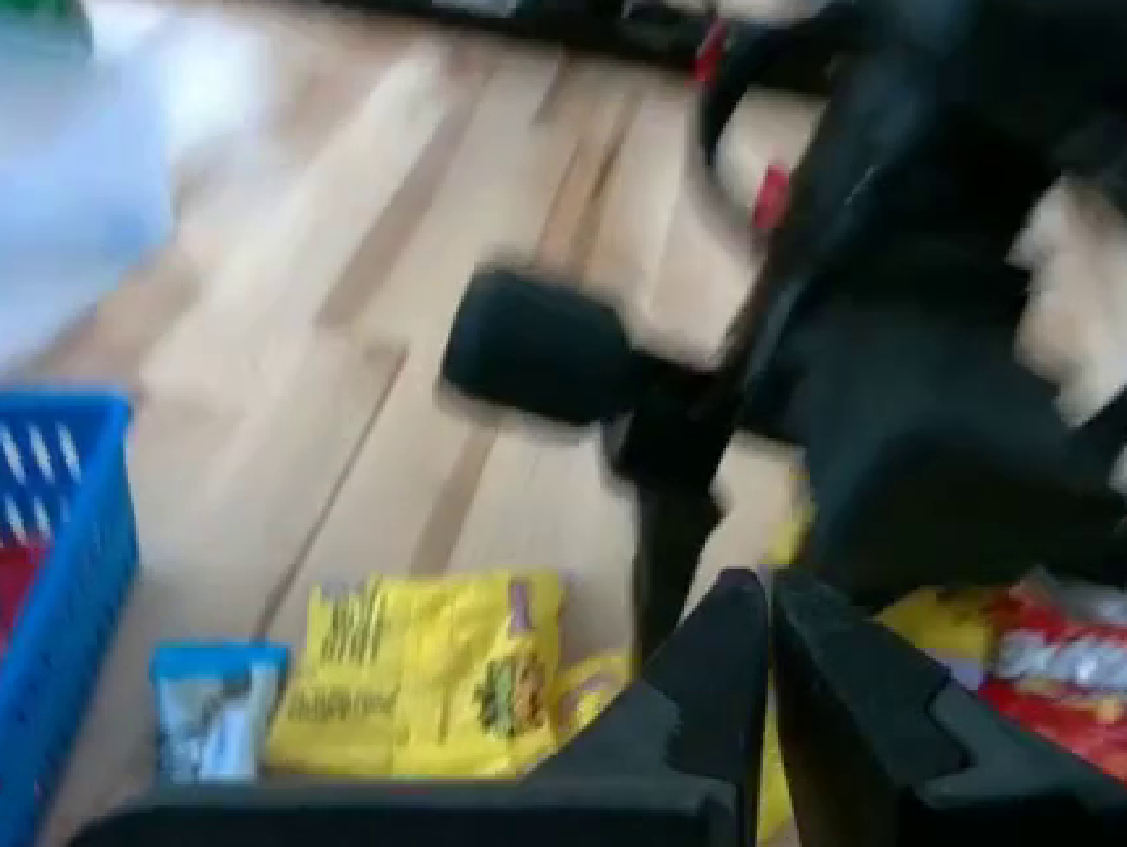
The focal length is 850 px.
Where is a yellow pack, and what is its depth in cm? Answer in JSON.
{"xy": [418, 685], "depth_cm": 22.2}
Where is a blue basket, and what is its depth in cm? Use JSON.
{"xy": [6, 457], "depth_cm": 22.7}
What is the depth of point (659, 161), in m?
0.457
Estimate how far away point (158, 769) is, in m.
0.204
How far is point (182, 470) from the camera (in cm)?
27.9
